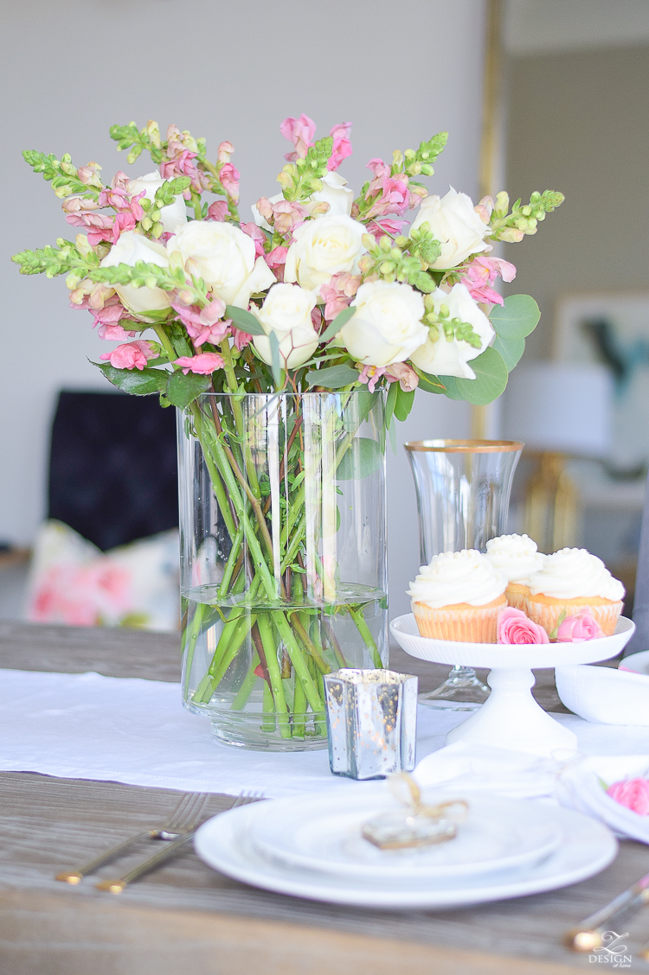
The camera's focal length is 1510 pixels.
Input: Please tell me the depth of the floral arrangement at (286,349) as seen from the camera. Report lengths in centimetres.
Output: The camera is 117.6 cm from the floral arrangement at (286,349).
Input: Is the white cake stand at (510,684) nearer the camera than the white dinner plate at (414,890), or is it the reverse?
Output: The white dinner plate, it seems.
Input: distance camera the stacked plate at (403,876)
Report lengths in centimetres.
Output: Estimated at 92.7 cm.
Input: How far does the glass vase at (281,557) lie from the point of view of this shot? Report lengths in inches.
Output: The camera is 48.5 in from the glass vase at (281,557).
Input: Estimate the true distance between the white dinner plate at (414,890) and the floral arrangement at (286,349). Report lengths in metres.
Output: About 0.446 m, straight-line.
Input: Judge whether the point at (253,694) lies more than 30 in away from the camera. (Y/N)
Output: Y
